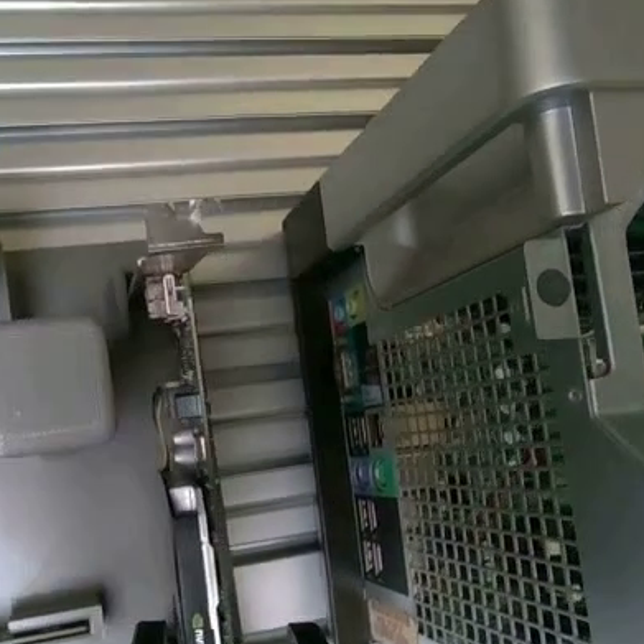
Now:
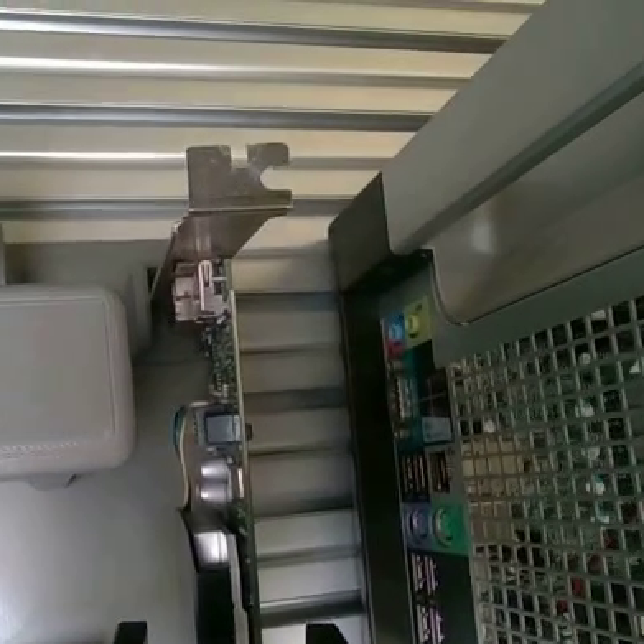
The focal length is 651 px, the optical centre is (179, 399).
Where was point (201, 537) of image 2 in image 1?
[175, 492]
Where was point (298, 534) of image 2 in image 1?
[265, 487]
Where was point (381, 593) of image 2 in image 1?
[334, 533]
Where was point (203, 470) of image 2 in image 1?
[175, 439]
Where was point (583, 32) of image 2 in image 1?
[447, 92]
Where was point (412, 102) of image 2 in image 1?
[355, 102]
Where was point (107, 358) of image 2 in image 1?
[93, 369]
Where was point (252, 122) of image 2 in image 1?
[215, 127]
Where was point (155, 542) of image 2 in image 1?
[144, 499]
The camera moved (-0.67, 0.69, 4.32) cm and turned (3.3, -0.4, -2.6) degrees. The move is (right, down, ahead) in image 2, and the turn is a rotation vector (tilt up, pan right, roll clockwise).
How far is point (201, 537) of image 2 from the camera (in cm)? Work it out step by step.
Same point in image 1: (175, 492)
Lens distortion: small
Without the rotation = (175, 492) rotated by (-3.3, 0.4, 2.6) degrees = (174, 530)
Shift in x = 174 - 201 = -27 px
Pixels from centre = 174 - 179 = -5 px
Depth = (focal length * move right - pixels from centre * move ahead) / shift = (651 * (-0.67) - (-5) * 4.32) / (-27) = (-436.17 - (-21.6)) / (-27) = -414.57 / (-27) = 15.4 cm
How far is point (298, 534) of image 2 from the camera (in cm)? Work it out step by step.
Same point in image 1: (265, 487)
Lens distortion: small
Without the rotation = (265, 487) rotated by (-3.3, 0.4, 2.6) degrees = (266, 530)
Shift in x = 266 - 298 = -32 px
Pixels from centre = 266 - 179 = 87 px
Depth = (focal length * move right - pixels from centre * move ahead) / shift = (651 * (-0.67) - 87 * 4.32) / (-32) = (-436.17 - 375.84) / (-32) = -812.01 / (-32) = 25.4 cm
